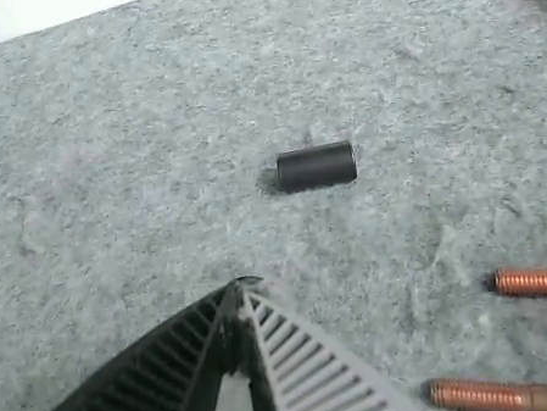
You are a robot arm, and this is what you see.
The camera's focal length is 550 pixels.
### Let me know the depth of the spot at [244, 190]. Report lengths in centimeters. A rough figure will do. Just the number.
26

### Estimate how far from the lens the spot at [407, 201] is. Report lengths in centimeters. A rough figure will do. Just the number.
24

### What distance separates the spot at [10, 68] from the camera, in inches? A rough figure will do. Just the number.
15

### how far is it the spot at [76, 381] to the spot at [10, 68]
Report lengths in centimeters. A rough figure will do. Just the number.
27

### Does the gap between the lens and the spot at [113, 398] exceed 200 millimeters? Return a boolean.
false

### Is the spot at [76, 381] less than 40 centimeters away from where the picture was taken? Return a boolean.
true

